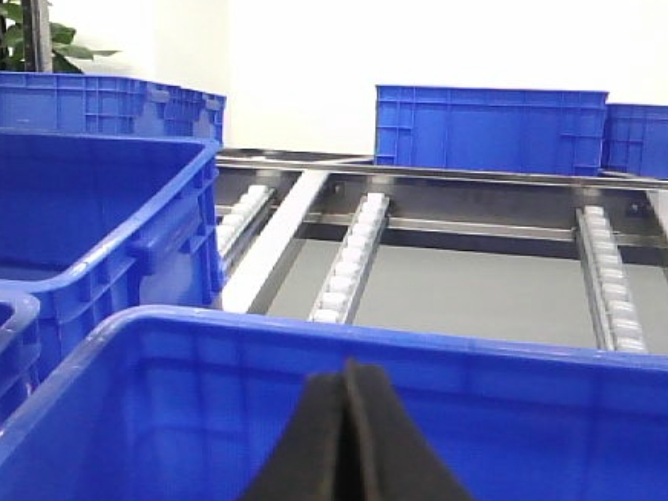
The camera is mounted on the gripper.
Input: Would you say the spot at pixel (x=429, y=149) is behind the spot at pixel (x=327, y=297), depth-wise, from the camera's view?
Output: yep
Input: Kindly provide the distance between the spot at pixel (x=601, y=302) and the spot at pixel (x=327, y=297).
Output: Around 29.9 centimeters.
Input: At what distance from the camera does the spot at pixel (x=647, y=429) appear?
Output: 42.2 centimeters, roughly.
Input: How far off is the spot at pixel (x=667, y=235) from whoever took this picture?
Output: Roughly 91.4 centimeters from the viewpoint.
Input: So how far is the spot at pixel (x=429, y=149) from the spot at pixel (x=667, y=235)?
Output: Straight line: 61.4 centimeters.
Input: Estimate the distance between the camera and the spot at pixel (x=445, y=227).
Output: The depth is 109.7 centimeters.
